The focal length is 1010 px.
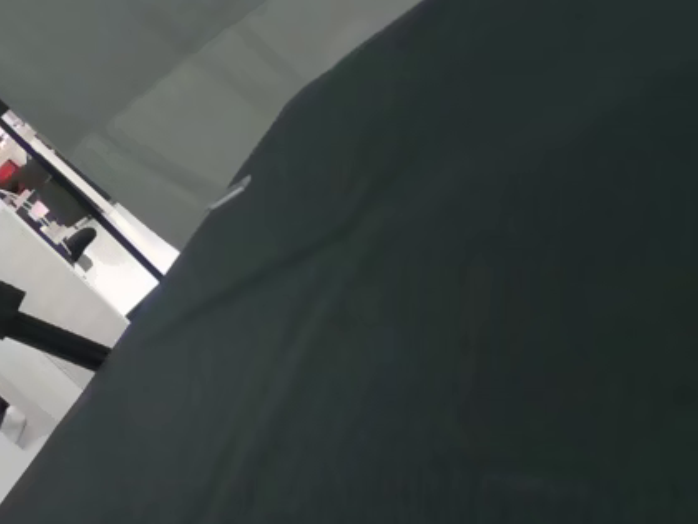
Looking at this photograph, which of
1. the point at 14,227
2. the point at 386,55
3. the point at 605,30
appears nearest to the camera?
the point at 605,30

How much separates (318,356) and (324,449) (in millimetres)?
69

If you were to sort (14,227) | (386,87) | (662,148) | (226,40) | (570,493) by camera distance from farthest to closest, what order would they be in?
1. (14,227)
2. (226,40)
3. (386,87)
4. (662,148)
5. (570,493)

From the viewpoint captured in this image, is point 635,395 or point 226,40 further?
point 226,40

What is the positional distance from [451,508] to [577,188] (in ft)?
0.460

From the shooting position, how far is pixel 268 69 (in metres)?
1.639

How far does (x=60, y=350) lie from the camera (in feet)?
2.252

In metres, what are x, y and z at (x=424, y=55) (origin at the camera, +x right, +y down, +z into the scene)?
(0.049, -0.135, 0.666)

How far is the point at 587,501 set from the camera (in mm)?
250

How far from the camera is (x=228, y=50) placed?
1634mm

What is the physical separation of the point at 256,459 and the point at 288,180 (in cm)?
31.2

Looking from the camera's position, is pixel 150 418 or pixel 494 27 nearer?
pixel 150 418

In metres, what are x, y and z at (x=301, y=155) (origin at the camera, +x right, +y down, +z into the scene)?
(-0.033, -0.074, 0.698)

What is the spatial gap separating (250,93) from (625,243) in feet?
4.650

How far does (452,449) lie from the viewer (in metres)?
0.305

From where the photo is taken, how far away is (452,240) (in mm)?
415

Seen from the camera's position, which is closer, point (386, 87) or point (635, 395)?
point (635, 395)

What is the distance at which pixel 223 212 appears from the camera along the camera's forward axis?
73.5cm

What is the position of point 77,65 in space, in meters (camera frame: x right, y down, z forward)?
(-0.475, -0.344, 1.747)

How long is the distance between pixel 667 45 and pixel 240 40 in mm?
1261

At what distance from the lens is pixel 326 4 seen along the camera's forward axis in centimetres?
150.6

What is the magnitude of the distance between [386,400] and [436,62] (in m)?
0.330

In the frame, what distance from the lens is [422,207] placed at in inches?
18.37
